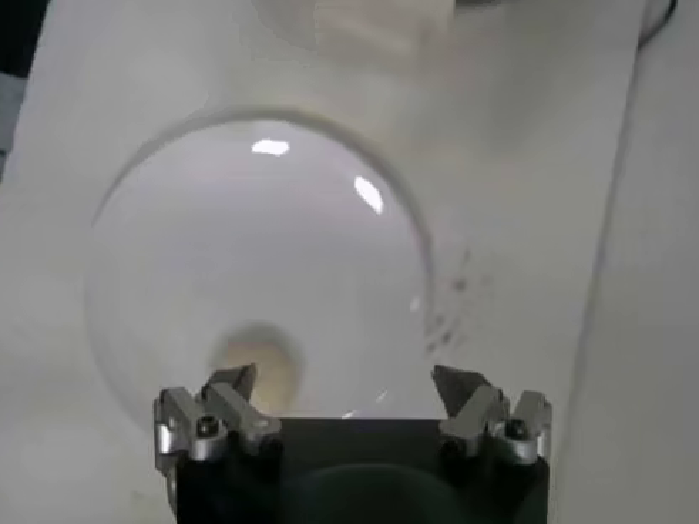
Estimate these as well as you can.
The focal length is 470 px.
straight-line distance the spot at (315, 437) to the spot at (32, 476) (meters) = 0.388
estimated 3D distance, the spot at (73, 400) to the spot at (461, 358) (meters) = 0.374
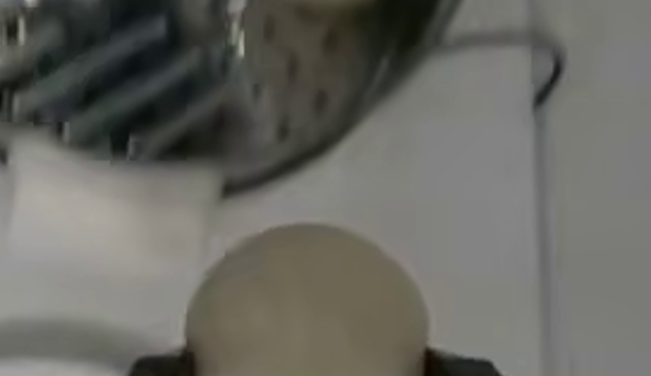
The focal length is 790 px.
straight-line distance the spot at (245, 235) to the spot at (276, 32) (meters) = 0.167
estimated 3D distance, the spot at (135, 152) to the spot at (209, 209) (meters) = 0.067
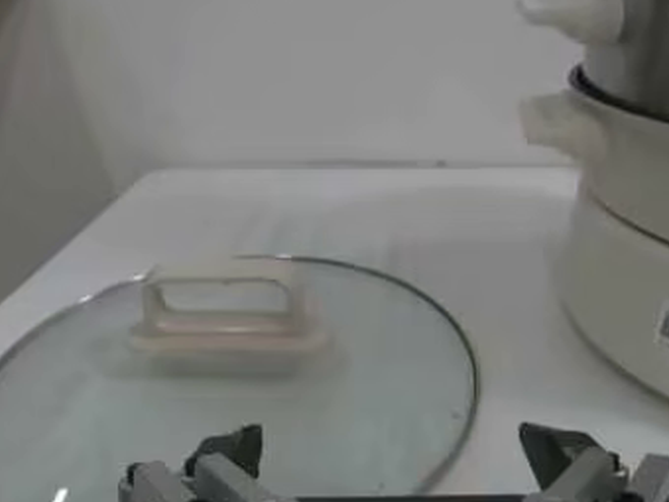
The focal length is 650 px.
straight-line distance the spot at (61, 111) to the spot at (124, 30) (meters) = 0.118
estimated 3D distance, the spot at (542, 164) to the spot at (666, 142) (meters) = 0.414
